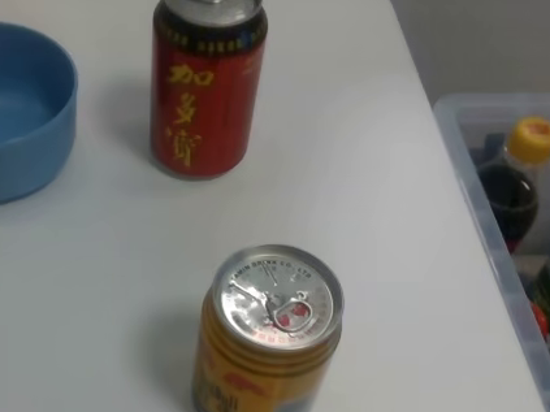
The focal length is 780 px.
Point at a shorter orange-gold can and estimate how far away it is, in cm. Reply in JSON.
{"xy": [269, 345], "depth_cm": 33.3}
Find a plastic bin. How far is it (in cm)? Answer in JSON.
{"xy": [538, 239], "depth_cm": 67.6}
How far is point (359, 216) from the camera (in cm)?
50.1
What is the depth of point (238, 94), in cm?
46.4
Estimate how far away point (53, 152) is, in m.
0.48
